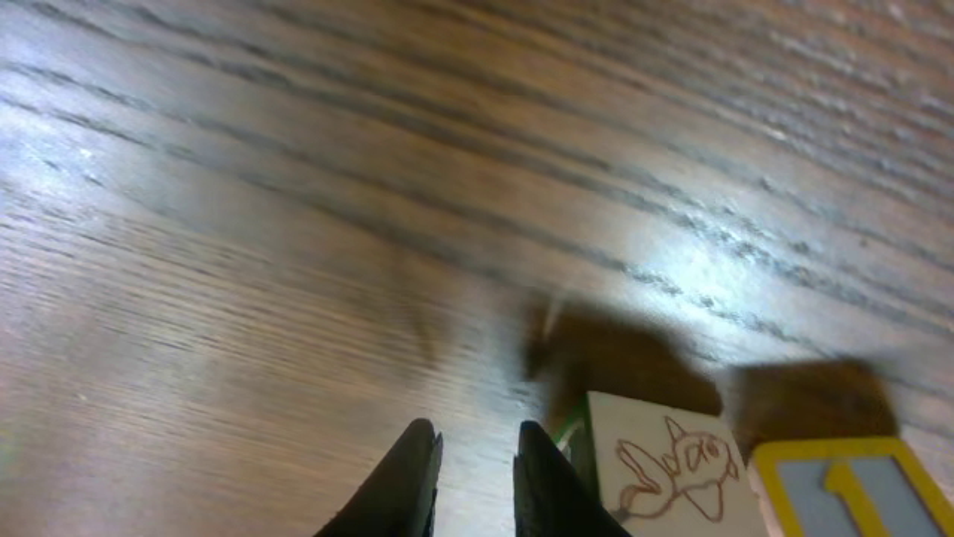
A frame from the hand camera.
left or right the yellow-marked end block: right
